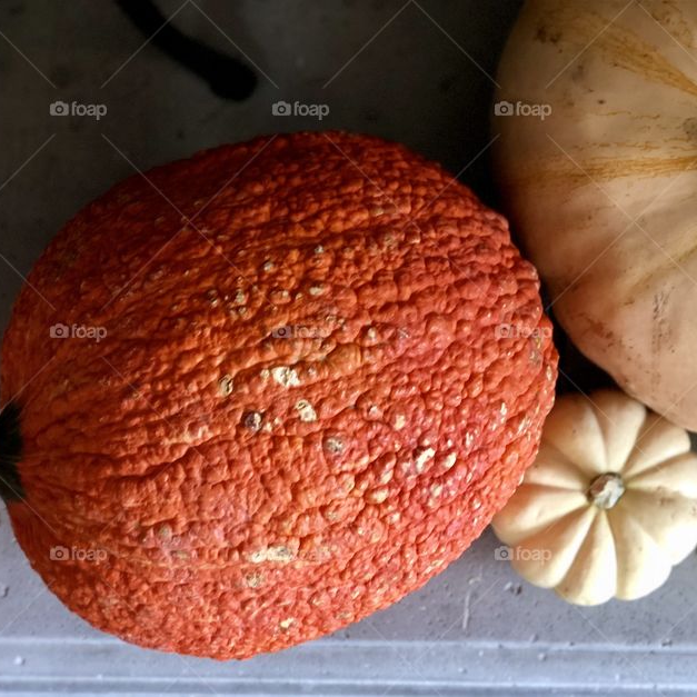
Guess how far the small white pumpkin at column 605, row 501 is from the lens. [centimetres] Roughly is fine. Approximately 58 cm
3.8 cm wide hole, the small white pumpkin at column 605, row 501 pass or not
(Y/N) N
